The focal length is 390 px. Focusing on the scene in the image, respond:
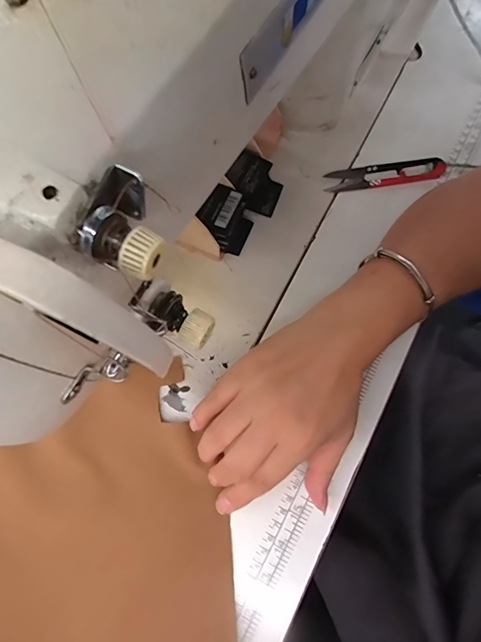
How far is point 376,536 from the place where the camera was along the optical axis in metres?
0.444

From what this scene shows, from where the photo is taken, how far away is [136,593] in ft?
0.932

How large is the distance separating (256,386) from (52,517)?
0.185 m

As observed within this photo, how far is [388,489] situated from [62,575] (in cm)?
33.9

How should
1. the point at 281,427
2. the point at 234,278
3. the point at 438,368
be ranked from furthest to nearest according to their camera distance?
the point at 438,368
the point at 234,278
the point at 281,427

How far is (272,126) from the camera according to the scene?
1.183 feet

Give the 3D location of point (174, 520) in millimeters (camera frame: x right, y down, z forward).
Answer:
(-49, 149, 296)

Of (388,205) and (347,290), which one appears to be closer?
(347,290)

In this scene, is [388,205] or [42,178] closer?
[42,178]

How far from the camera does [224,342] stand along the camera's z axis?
32.4 centimetres

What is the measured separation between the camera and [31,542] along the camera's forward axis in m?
0.288

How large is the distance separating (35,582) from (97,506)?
6.3cm

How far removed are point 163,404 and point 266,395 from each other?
99 mm

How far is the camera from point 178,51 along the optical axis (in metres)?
0.128

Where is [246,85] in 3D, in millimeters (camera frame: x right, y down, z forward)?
(3, -97, 163)

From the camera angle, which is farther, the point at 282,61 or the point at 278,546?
the point at 278,546

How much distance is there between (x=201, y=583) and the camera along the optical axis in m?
0.284

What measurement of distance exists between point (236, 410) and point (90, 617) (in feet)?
0.604

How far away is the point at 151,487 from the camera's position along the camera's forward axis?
0.301 meters

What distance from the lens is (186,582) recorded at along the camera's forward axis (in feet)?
0.935

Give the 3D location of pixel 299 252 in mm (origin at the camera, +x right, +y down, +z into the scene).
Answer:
(52, -60, 348)

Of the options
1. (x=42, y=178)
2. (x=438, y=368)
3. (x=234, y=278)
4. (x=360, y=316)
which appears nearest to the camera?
(x=42, y=178)

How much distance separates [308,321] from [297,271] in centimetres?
7.5
